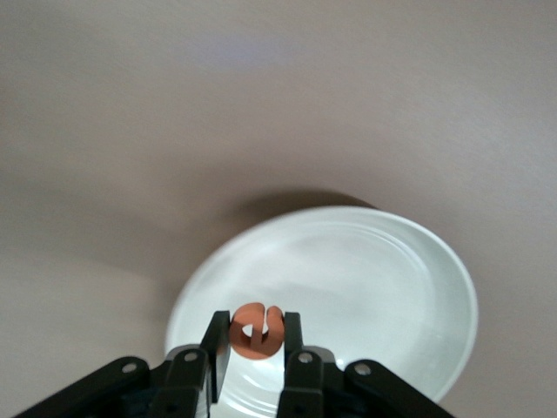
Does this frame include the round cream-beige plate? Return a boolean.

True

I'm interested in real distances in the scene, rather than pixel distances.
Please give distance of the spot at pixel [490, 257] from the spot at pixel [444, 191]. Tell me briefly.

About 2.6 inches, straight-line.

